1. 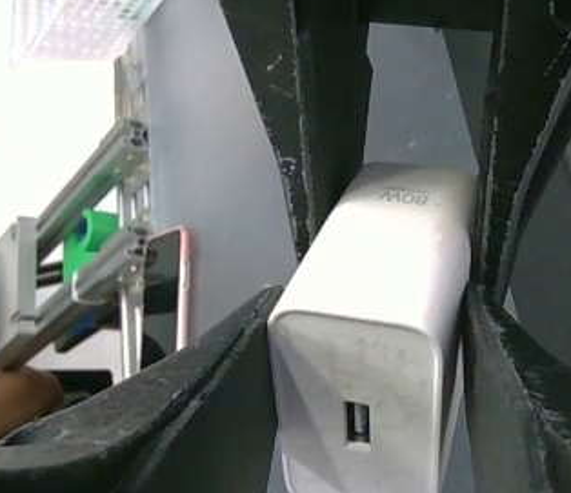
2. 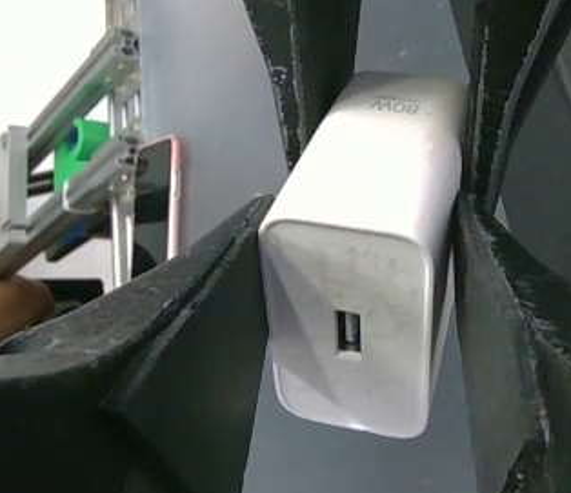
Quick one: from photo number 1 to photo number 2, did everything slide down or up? up
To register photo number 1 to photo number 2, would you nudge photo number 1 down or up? up
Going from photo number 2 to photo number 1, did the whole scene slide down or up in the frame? down
